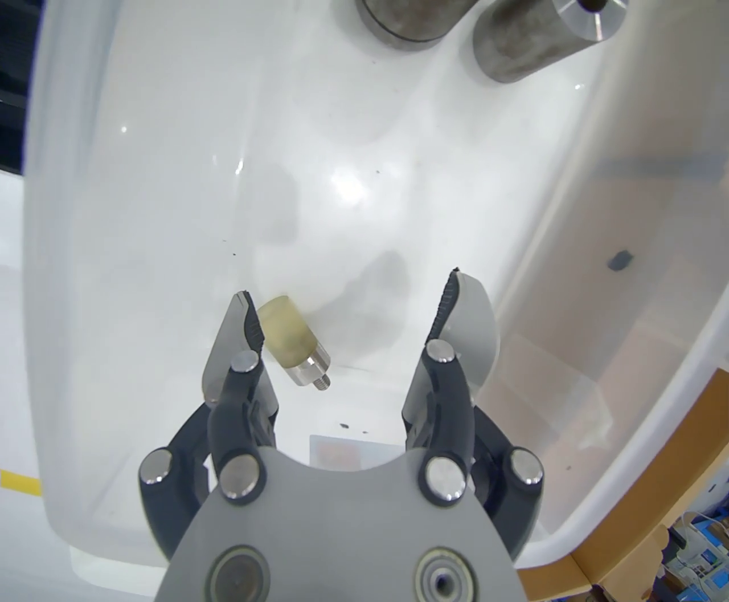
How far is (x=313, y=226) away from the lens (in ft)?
0.485

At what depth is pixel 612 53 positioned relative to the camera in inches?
5.23

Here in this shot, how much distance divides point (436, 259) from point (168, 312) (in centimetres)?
15.8

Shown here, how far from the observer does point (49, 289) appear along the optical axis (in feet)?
0.464

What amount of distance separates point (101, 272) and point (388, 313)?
162 millimetres

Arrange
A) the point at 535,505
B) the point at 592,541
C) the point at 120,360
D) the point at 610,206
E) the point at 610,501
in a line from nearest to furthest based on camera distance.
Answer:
the point at 535,505 → the point at 610,501 → the point at 610,206 → the point at 120,360 → the point at 592,541

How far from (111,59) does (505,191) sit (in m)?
0.208

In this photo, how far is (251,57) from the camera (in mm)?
118

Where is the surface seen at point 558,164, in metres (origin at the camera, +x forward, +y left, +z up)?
(0.152, -0.124, 0.077)

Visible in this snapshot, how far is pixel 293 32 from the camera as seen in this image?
0.116m

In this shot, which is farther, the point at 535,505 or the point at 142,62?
the point at 142,62

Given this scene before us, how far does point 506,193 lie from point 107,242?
0.221 meters

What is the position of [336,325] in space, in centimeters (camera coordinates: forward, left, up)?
(17.0, 1.0, -2.0)

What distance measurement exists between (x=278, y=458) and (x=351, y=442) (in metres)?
0.160

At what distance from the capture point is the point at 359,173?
0.141 metres

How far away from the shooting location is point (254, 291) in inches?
6.17

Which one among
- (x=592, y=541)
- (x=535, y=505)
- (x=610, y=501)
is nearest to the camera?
(x=535, y=505)

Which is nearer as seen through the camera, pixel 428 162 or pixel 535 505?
pixel 535 505

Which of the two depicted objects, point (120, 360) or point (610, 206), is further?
point (120, 360)

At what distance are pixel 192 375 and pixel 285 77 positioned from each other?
17.3 cm

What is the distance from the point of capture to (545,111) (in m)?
0.141

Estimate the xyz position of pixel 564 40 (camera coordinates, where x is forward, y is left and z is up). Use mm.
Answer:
(96, -87, 102)

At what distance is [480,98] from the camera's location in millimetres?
135
